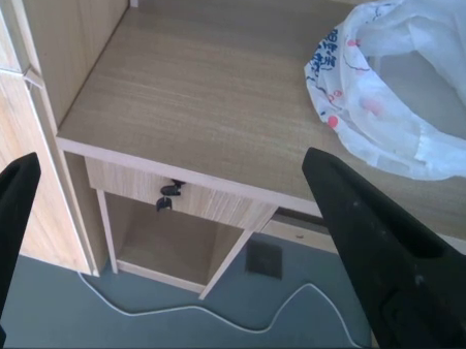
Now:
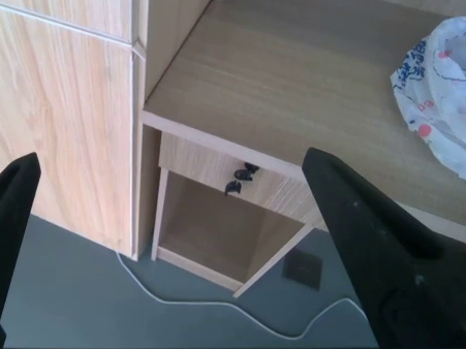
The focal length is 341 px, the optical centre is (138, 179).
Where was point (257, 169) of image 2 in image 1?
[183, 184]
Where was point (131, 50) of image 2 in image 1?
[24, 78]
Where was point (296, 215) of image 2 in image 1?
[232, 221]
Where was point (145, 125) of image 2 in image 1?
[64, 151]
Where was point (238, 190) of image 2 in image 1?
[169, 205]
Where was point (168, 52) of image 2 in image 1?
[79, 70]
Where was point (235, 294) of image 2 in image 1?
[200, 296]
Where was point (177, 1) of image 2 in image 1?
[76, 18]
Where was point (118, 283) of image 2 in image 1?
[81, 302]
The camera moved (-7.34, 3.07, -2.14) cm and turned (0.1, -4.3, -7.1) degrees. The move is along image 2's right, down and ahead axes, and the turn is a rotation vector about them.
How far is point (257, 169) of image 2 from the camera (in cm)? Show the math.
In image 1: (183, 184)
Lens distortion: small
With the camera's turn undone = (183, 184) rotated by (-0.1, 4.3, 7.1) degrees = (208, 192)
Disparity in x = 208 − 257 = -49 px
Pixels from centre = 208 − 138 = 70 px
Depth = (focal length × move right − pixels from centre × move ahead) ÷ disparity = (341 × (-7.34) − 70 × (-2.14)) ÷ (-49) = (-2502.94 − (-149.8)) ÷ (-49) = -2353.14 ÷ (-49) = 48.0 cm
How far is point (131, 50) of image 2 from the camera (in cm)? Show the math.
In image 1: (24, 78)
Lens distortion: small
With the camera's turn undone = (24, 78) rotated by (-0.1, 4.3, 7.1) degrees = (65, 69)
Disparity in x = 65 − 131 = -66 px
Pixels from centre = 65 − 138 = -73 px
Depth = (focal length × move right − pixels from centre × move ahead) ÷ disparity = (341 × (-7.34) − (-73) × (-2.14)) ÷ (-66) = (-2502.94 − 156.22) ÷ (-66) = -2659.16 ÷ (-66) = 40.3 cm
